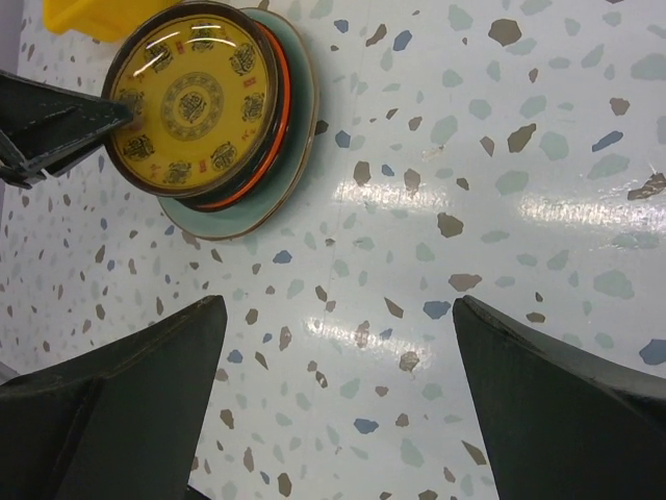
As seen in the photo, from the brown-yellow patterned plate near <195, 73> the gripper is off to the right.
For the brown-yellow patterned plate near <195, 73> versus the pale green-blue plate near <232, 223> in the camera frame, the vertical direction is up.
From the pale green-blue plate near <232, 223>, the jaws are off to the right as seen in the photo.
